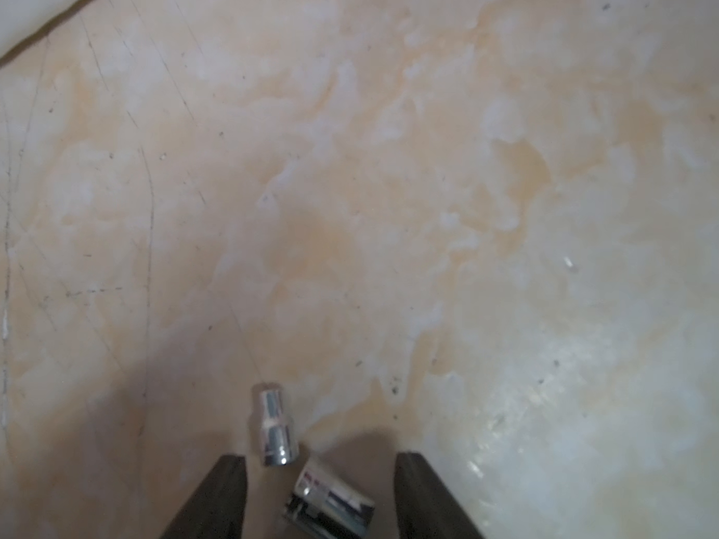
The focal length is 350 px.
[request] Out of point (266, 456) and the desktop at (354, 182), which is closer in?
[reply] Point (266, 456)
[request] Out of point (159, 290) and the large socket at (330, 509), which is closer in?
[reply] The large socket at (330, 509)
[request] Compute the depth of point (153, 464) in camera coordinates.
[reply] 10.4 cm
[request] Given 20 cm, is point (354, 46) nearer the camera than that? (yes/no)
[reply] Yes
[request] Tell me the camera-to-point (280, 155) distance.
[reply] 12.1 cm
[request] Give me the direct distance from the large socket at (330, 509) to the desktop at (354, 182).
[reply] 9.1 cm
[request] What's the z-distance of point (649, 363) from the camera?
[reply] 11.1 cm
